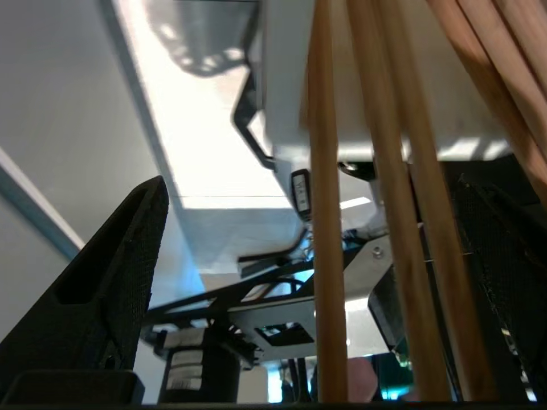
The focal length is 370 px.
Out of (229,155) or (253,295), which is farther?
(229,155)

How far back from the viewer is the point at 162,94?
2.583ft

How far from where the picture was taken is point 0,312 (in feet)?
1.15

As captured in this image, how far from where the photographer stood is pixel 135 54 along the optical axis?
0.71 metres

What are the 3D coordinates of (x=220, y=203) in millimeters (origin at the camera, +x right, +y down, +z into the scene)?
(-163, -5, 1137)

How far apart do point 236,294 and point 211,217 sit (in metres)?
0.83

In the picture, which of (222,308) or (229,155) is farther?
(229,155)

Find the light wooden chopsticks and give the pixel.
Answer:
(327,257)

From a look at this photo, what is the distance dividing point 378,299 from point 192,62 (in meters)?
0.60

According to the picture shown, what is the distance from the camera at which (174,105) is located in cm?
81.2

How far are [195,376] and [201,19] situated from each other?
584mm

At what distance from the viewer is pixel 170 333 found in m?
0.41

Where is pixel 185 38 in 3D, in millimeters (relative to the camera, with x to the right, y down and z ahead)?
(-163, -308, 690)

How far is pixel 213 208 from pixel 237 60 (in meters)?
0.53

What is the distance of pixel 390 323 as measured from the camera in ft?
1.16

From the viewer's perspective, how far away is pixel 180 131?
2.876 ft

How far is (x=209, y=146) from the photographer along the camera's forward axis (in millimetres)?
929
